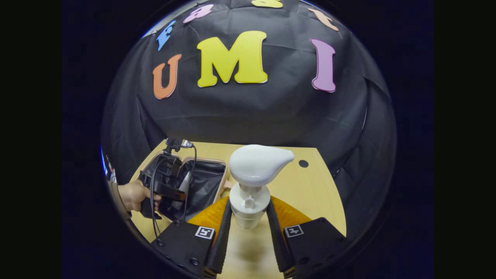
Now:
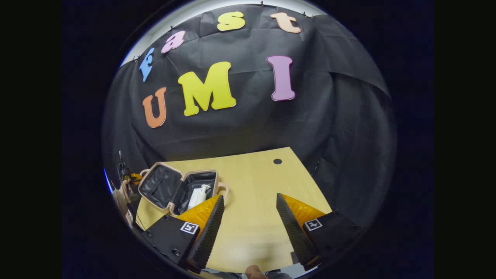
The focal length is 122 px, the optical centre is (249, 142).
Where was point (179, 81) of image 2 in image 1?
[198, 46]
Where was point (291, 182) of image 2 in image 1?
[314, 192]
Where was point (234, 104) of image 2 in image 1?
[264, 80]
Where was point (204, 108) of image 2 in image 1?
[225, 80]
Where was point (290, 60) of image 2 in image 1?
[333, 50]
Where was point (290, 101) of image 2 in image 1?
[329, 94]
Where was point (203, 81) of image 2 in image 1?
[228, 48]
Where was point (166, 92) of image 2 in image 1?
[180, 59]
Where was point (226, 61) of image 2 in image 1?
[261, 31]
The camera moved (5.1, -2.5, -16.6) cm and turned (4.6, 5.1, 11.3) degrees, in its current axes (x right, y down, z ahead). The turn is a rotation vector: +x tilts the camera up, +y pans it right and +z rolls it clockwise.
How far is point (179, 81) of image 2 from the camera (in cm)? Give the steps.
In image 1: (198, 46)
Lens distortion: too large to triangulate
Depth by eye ~ 58.7 cm
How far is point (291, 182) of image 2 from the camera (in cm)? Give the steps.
In image 1: (314, 192)
Lens distortion: too large to triangulate
Depth by eye ~ 56.8 cm
